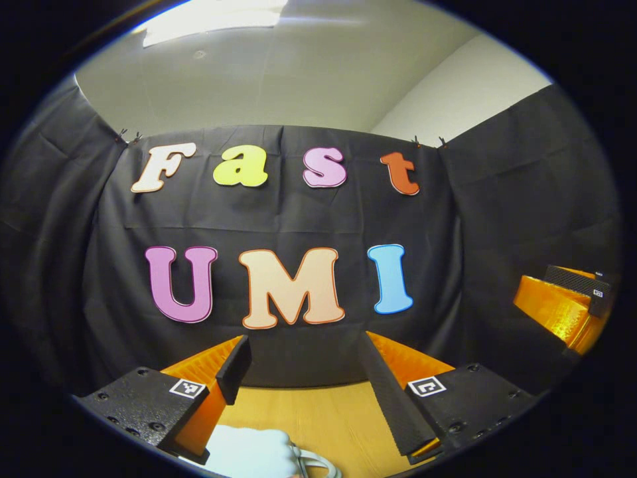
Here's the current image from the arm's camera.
What's the straight distance from the black cloth wall at pixel column 293, row 219 over to pixel column 458, row 271 (inches)? Roughly is fine. Don't use digits.

twenty-eight inches

distance camera the black cloth wall at pixel column 293, row 219
I need it in inches. Roughly is fine. Don't use digits.

twenty-nine inches

Let me know the depth of pixel column 241, row 99. I need it in inches. Roughly is fine. Don't use digits.

sixty-three inches

Give me the range from the camera to pixel column 223, row 301. I need it in inches. Roughly is fine. Don't use digits.

twenty-four inches

